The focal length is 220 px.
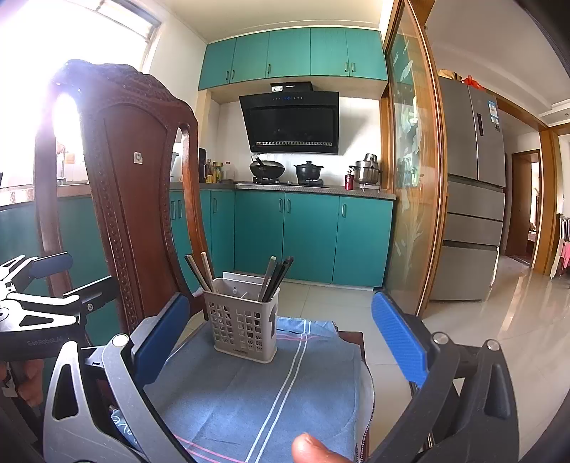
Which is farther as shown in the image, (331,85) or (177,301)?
(331,85)

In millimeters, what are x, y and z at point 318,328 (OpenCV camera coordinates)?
(89, 236, 494)

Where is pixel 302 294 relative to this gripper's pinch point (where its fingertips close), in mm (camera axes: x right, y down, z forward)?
(156, 437, 1478)

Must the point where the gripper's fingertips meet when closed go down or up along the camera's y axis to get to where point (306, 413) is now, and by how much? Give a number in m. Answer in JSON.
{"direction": "down", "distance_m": 0.259}

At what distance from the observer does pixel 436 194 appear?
0.79 metres

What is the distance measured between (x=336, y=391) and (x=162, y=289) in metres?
0.38

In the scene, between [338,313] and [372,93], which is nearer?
[338,313]

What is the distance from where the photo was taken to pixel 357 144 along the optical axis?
6.469 ft

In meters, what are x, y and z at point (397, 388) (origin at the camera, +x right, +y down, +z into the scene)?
(0.507, 0.691, 0.682)

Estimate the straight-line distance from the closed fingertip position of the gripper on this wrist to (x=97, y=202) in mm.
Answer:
326

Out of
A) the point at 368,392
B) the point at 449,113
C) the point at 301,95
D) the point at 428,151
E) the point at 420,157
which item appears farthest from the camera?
the point at 301,95

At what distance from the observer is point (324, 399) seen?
11.49 inches

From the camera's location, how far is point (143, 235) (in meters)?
0.34

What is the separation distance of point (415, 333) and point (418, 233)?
46.59 inches

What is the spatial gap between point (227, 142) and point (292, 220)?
123.9 centimetres

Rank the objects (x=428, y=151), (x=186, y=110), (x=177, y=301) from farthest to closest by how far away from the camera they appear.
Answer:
(x=428, y=151) > (x=186, y=110) > (x=177, y=301)

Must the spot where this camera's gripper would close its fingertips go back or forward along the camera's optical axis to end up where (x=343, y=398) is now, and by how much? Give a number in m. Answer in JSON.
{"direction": "forward", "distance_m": 0.160}

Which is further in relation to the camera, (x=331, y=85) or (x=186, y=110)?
(x=331, y=85)

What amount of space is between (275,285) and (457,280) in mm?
1715

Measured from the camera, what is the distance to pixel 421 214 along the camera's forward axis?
1.01 metres

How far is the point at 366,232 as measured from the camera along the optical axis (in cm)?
159.1

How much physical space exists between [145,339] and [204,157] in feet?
5.80

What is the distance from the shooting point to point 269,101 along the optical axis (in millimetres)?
1731

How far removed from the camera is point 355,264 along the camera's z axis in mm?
1653

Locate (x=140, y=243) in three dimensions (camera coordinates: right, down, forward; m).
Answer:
(-0.256, 0.021, 0.336)

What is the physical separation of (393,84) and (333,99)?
56.7 cm

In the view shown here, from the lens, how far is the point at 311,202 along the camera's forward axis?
5.404ft
